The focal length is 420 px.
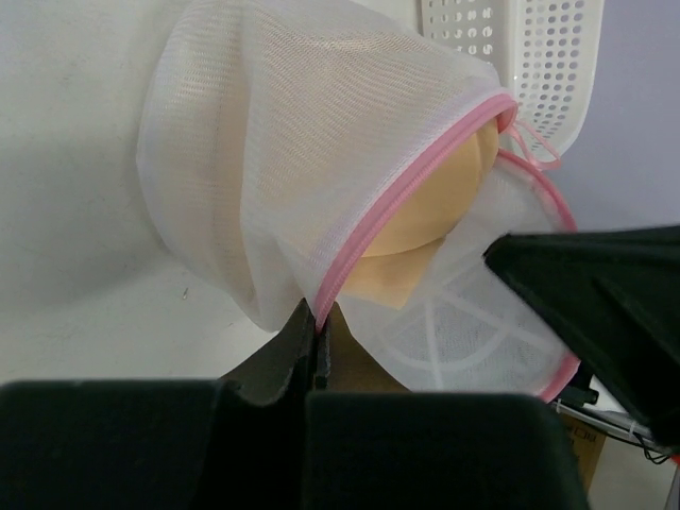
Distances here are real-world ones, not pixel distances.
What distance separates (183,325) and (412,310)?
5.02 inches

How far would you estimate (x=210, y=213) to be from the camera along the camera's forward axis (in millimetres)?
187

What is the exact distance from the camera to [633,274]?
135 millimetres

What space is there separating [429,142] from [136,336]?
0.583 feet

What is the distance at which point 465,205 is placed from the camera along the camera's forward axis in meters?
0.21

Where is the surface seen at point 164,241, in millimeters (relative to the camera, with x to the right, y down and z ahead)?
(-89, -8, 211)

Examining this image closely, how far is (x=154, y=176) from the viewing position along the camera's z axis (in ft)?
0.63

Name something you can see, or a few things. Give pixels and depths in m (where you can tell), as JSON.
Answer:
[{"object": "white basket", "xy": [521, 54]}, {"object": "bra", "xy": [425, 205], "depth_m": 0.203}]

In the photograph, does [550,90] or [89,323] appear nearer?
[89,323]

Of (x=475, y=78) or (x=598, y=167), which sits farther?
(x=598, y=167)

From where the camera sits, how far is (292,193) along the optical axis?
14.3cm

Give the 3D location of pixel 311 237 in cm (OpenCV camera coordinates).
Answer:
(-0.8, -0.6, 12.7)

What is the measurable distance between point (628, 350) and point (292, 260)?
121 mm

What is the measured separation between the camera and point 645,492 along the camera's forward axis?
739 millimetres

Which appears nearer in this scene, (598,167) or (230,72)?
(230,72)

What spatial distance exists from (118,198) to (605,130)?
62.0 cm

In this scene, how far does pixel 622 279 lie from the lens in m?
0.14

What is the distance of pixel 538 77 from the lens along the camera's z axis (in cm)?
47.5
